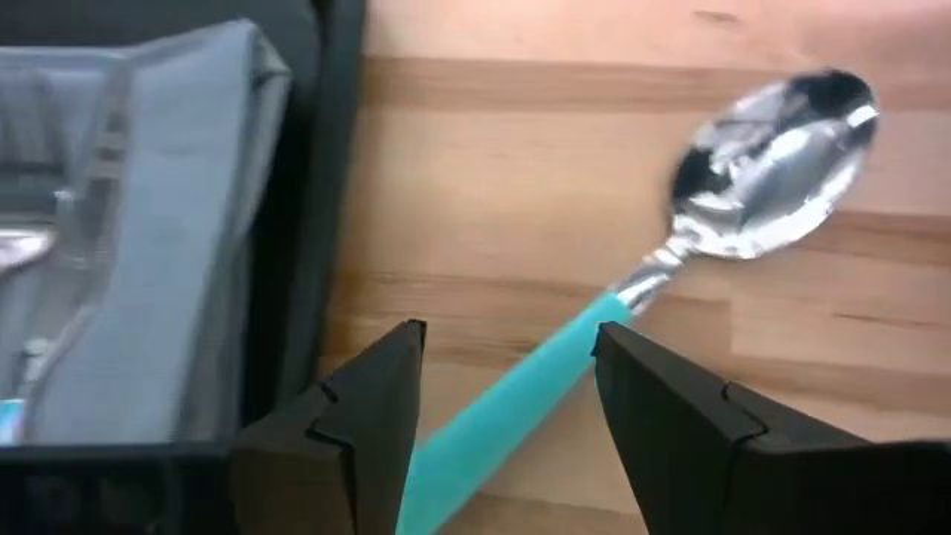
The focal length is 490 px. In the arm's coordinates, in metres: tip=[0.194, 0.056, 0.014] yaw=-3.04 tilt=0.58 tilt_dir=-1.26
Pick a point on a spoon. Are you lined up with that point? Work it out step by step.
Spoon: pixel (774, 158)
Spot straight below the gripper: (523, 350)
Offset right in the picture ≈ 0.067 m
Offset up in the picture ≈ 0.049 m
Picture right, in the arm's axes = (cos(yaw), sin(yaw)) = (cos(-3.04), sin(-3.04)) = (-0.995, -0.101)
Picture up, in the arm's axes = (-sin(yaw), cos(yaw)) = (0.101, -0.995)
Move = offset right × picture right + offset up × picture up = 0.067 × (-0.995, -0.101) + 0.049 × (0.101, -0.995) = (-0.062, -0.056) m
Goal = tip + move = (0.194, 0.056) + (-0.062, -0.056) = (0.132, 0.000) m
Length of the move = √((-0.062)² + (-0.056)²) = 0.084 m
Lined up (within 0.02 m)? 0.084 ≥ 0.02, so no
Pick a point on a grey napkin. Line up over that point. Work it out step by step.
Grey napkin: pixel (140, 388)
Spot straight below the gripper: (523, 350)
Offset right in the picture ≈ -0.099 m
Offset up in the picture ≈ -0.010 m
Picture right, in the arm's axes = (cos(yaw), sin(yaw)) = (cos(-3.04), sin(-3.04)) = (-0.995, -0.101)
Picture up, in the arm's axes = (-sin(yaw), cos(yaw)) = (0.101, -0.995)
Move = offset right × picture right + offset up × picture up = -0.099 × (-0.995, -0.101) + (-0.010) × (0.101, -0.995) = (0.097, 0.020) m
Goal = tip + move = (0.194, 0.056) + (0.097, 0.020) = (0.291, 0.076) m
Length of the move = √(0.097² + 0.020²) = 0.099 m
Already lined up (within 0.02 m)? 0.099 ≥ 0.02, so no
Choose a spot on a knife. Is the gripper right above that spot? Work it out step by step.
Knife: pixel (78, 272)
Spot straight below the gripper: (523, 350)
Offset right in the picture ≈ -0.132 m
Offset up in the picture ≈ 0.024 m
Picture right, in the arm's axes = (cos(yaw), sin(yaw)) = (cos(-3.04), sin(-3.04)) = (-0.995, -0.101)
Picture up, in the arm's axes = (-sin(yaw), cos(yaw)) = (0.101, -0.995)
Move = offset right × picture right + offset up × picture up = -0.132 × (-0.995, -0.101) + 0.024 × (0.101, -0.995) = (0.134, -0.011) m
Goal = tip + move = (0.194, 0.056) + (0.134, -0.011) = (0.328, 0.045) m
Length of the move = √(0.134² + (-0.011)²) = 0.134 m
Lined up (within 0.02 m)? 0.134 ≥ 0.02, so no
